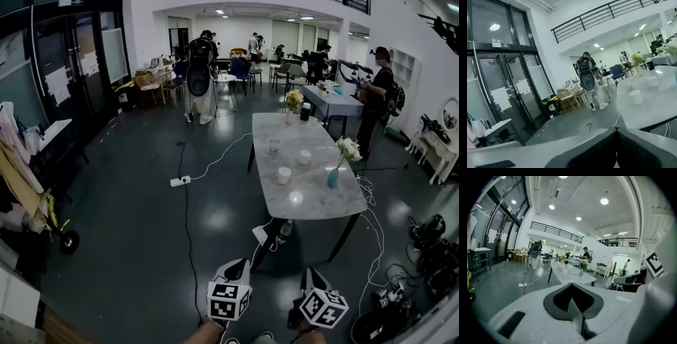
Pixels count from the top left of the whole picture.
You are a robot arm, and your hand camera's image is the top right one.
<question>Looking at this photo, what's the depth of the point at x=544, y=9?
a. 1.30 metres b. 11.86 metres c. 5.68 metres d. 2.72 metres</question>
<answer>c</answer>
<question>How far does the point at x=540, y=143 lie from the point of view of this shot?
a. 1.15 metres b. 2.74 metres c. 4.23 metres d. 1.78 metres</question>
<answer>b</answer>
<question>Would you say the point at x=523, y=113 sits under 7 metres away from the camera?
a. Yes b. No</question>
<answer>a</answer>
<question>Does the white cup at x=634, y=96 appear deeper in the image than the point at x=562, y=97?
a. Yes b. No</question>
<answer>b</answer>
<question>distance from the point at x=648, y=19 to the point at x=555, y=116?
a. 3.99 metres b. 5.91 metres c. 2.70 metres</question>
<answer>b</answer>
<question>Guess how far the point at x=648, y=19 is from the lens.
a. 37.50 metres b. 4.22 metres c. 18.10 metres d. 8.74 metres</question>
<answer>b</answer>
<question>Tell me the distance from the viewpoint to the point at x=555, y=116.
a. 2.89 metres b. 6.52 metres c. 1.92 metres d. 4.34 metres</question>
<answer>d</answer>
